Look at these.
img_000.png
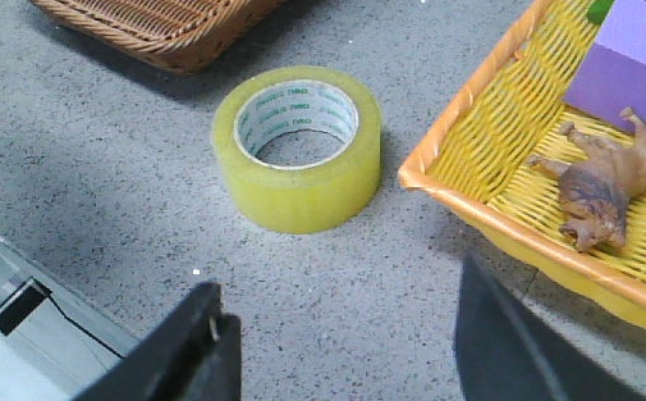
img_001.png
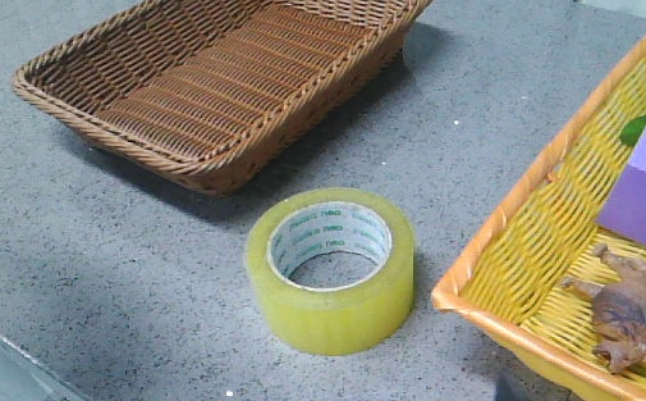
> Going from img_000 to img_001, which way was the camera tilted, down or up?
up
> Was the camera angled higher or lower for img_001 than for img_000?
higher
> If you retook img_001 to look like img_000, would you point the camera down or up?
down
